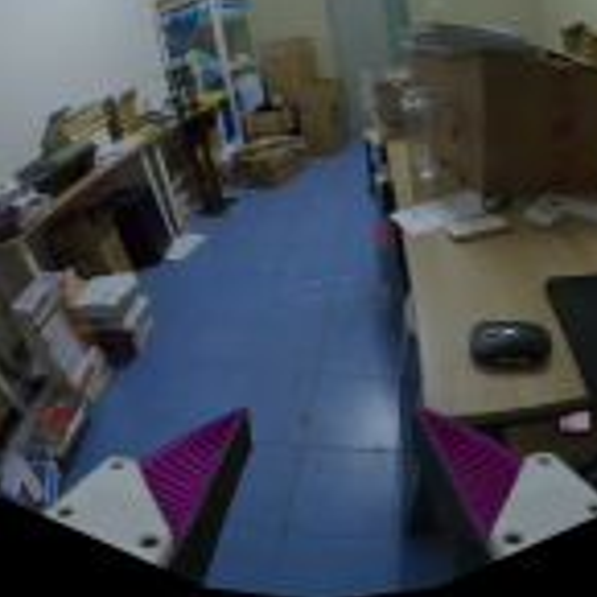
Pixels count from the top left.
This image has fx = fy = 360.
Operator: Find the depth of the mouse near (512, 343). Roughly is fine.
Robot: 1 foot
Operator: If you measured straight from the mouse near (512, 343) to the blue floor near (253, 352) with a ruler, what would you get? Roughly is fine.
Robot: 4 feet
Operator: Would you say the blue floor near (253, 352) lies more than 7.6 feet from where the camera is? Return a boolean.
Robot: false
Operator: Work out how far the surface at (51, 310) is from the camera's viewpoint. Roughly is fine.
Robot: 4 feet
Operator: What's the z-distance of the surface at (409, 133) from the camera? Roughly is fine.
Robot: 2 feet
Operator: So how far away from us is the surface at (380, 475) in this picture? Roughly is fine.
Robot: 3 feet
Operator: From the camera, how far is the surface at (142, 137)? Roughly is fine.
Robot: 6 feet
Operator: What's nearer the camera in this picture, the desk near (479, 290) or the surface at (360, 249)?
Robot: the desk near (479, 290)
